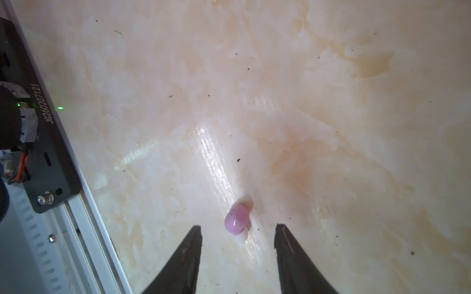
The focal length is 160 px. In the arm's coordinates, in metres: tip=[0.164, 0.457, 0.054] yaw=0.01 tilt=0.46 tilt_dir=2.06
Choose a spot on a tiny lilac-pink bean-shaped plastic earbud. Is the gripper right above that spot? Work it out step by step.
Tiny lilac-pink bean-shaped plastic earbud: at (236, 222)
Where the gripper would land: (248, 208)
Offset right in the picture ~ -0.007 m
Offset up in the picture ~ -0.007 m
Picture right, in the arm's axes = (cos(yaw), sin(yaw)) = (cos(0.01), sin(0.01)) = (1.000, 0.010)
Picture up, in the arm's axes = (-sin(yaw), cos(yaw)) = (-0.010, 1.000)
Move = offset right * picture right + offset up * picture up = -0.007 * (1.000, 0.010) + (-0.007) * (-0.010, 1.000) = (-0.007, -0.007) m
Goal = tip + move = (0.164, 0.457) + (-0.007, -0.007) = (0.157, 0.450) m
Distance to move = sqrt((-0.007)**2 + (-0.007)**2) = 0.010 m
Lined up (within 0.02 m)? 0.010 < 0.02, so yes
